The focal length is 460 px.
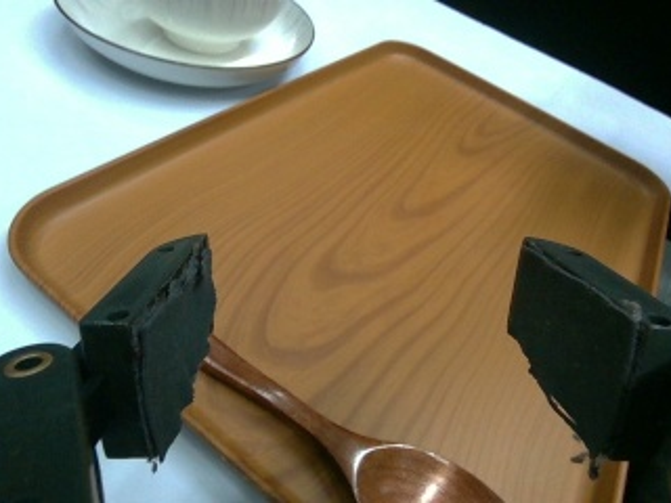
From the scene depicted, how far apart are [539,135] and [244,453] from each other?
0.351 m

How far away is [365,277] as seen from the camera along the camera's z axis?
23.1 cm

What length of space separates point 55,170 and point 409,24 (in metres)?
0.406

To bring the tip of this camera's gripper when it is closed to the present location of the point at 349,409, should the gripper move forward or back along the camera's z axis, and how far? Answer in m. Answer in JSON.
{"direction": "forward", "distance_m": 0.070}

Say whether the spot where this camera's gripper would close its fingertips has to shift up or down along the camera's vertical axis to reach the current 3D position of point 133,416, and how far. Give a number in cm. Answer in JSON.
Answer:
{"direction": "down", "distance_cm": 2.3}

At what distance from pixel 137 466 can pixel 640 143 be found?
1.592 ft

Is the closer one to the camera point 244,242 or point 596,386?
point 596,386

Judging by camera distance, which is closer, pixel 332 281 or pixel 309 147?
pixel 332 281

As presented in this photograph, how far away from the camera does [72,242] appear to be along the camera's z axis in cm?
19.9

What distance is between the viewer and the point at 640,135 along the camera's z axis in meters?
0.447

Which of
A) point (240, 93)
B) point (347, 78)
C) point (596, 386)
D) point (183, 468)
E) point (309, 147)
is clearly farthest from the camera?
point (347, 78)

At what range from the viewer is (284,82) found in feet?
1.128

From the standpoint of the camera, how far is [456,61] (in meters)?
0.454

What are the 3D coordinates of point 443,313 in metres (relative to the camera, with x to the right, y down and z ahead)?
(0.053, 0.031, 0.229)

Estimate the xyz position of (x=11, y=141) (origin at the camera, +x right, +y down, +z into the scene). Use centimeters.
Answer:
(-17.1, -5.8, 23.3)

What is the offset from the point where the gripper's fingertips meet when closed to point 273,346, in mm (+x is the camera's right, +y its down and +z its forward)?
(-32, 38, 80)

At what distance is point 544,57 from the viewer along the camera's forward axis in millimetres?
529

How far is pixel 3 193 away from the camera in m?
0.210

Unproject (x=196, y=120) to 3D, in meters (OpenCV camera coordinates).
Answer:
(-0.089, -0.083, 0.286)

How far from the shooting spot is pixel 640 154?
420 mm

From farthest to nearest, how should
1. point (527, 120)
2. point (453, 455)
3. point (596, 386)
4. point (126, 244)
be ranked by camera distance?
point (527, 120) → point (126, 244) → point (453, 455) → point (596, 386)

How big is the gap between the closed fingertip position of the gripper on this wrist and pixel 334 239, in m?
0.132

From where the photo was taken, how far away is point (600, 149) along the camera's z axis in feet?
1.260

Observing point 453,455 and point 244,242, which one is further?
point 244,242

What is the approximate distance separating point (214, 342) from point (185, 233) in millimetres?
65

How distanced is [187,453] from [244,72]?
23.1cm

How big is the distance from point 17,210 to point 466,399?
0.221 m
